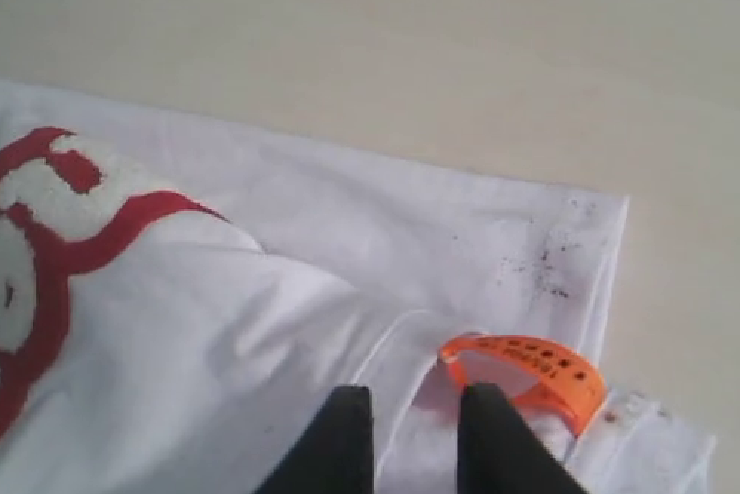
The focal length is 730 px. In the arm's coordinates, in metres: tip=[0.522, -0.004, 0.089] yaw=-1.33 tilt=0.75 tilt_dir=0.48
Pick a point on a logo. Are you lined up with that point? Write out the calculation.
Logo: pixel (55, 205)
Spot straight below the gripper: (489, 478)
Gap right in the picture ≈ -0.170 m
Gap up in the picture ≈ 0.104 m
Picture right, in the arm's axes = (cos(yaw), sin(yaw)) = (cos(-1.33), sin(-1.33)) = (0.238, -0.971)
Picture up, in the arm's axes = (-sin(yaw), cos(yaw)) = (0.971, 0.238)
Move = gap right · picture right + gap up · picture up = -0.170 · (0.238, -0.971) + 0.104 · (0.971, 0.238) = (0.061, 0.190) m
New position = tip + move = (0.522, -0.004) + (0.061, 0.190) = (0.583, 0.186) m
Length of the move = √(0.061² + 0.190²) = 0.200 m
Lined up (within 0.02 m)? 0.200 ≥ 0.02, so no
